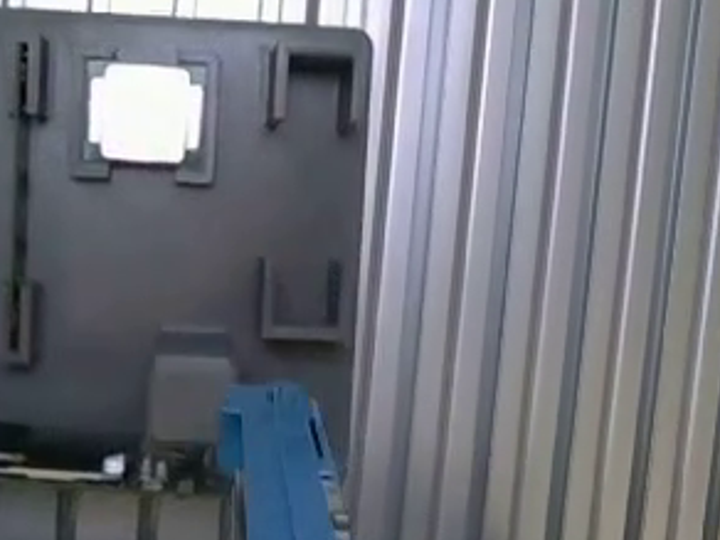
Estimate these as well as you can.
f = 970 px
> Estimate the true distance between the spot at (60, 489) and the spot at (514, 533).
My estimate is 22.1 cm.
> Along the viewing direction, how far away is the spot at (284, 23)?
Maybe 44.4 cm.
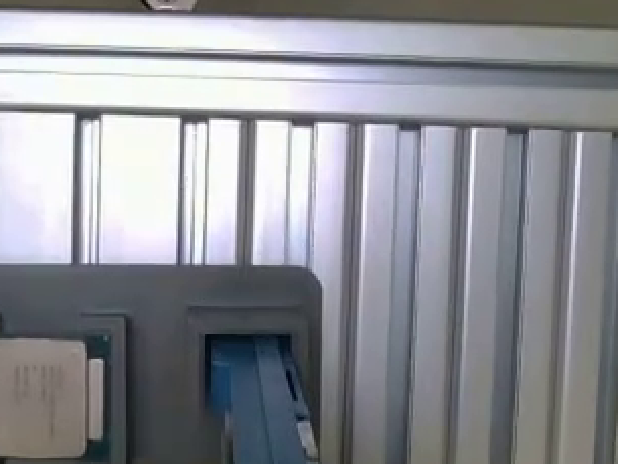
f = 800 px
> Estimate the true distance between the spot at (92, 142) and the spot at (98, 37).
My estimate is 3.9 cm.
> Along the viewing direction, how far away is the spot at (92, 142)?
Maybe 29.3 cm.
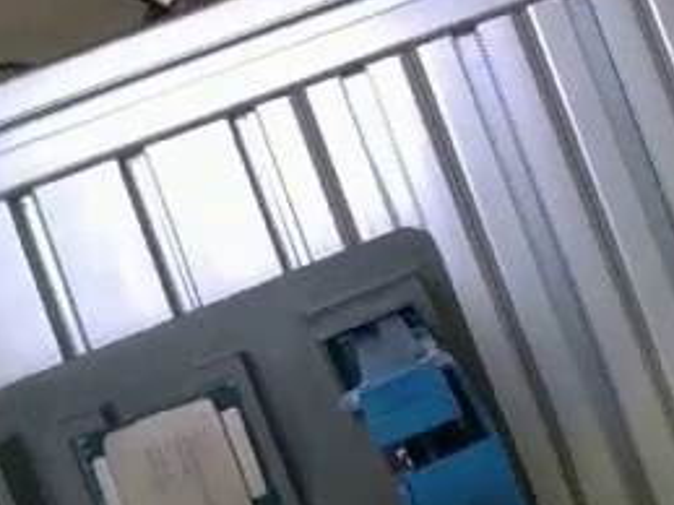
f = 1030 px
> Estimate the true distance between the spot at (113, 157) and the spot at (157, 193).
My estimate is 1.9 cm.
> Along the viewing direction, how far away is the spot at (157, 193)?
Maybe 34.3 cm.
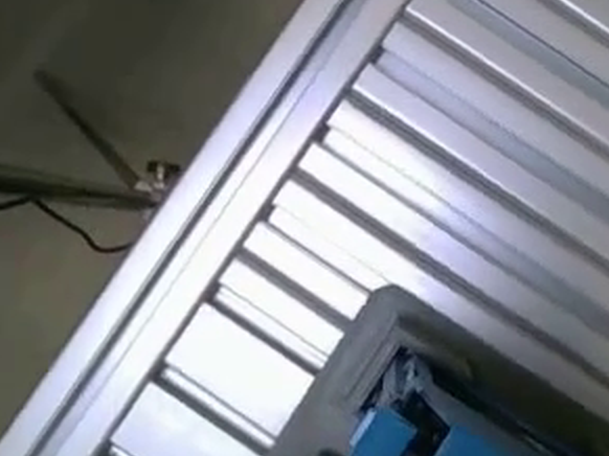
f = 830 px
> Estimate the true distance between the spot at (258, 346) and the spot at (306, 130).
My estimate is 9.1 cm.
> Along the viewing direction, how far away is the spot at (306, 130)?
Maybe 34.5 cm.
